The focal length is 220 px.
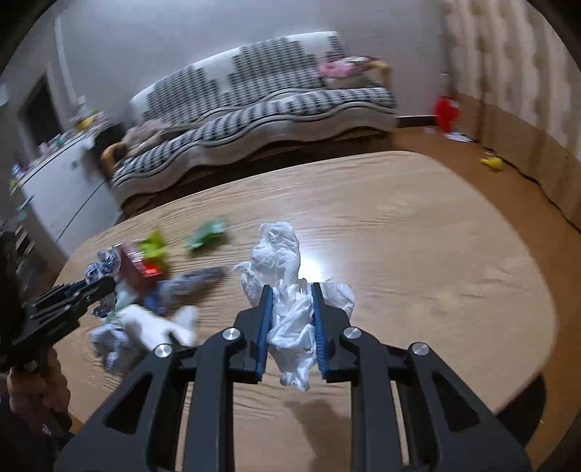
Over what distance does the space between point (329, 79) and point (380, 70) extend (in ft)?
1.15

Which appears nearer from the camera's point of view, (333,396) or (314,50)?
(333,396)

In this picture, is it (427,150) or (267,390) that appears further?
(427,150)

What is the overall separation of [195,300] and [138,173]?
1.05 m

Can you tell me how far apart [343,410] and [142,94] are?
196.4cm

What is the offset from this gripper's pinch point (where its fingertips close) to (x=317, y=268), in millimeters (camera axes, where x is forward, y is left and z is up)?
(146, -32, -2)

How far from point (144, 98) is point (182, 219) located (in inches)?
59.04

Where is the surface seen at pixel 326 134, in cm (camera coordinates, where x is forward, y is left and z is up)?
(97.6, -16.8, 49.0)

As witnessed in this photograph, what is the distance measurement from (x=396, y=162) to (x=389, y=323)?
1.156 feet

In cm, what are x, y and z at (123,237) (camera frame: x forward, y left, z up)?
(46.1, 43.7, -0.2)

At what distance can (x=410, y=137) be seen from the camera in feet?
5.11

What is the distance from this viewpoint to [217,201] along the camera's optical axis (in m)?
0.45

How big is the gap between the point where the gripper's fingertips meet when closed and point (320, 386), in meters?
0.11

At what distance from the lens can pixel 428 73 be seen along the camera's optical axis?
4.435 feet

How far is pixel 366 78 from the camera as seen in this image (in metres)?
1.00

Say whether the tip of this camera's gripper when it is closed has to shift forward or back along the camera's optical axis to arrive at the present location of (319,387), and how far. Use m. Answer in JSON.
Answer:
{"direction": "forward", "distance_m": 0.043}

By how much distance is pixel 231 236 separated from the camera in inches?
14.05

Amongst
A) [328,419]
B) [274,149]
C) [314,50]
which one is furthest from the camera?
[314,50]

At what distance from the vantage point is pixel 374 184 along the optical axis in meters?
0.38

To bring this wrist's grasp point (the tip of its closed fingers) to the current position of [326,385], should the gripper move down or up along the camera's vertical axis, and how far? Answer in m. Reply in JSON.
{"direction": "down", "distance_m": 0.101}

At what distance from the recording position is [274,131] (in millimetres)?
939

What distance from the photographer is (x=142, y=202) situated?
107.7 centimetres

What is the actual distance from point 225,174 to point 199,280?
2.904ft

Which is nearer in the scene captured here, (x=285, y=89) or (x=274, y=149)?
(x=274, y=149)

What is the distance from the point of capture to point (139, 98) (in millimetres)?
1143

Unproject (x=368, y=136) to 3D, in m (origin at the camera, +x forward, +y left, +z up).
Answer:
(1.046, -0.408, 0.534)

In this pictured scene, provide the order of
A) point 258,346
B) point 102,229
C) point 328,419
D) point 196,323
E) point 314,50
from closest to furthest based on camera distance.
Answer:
point 258,346
point 328,419
point 196,323
point 314,50
point 102,229
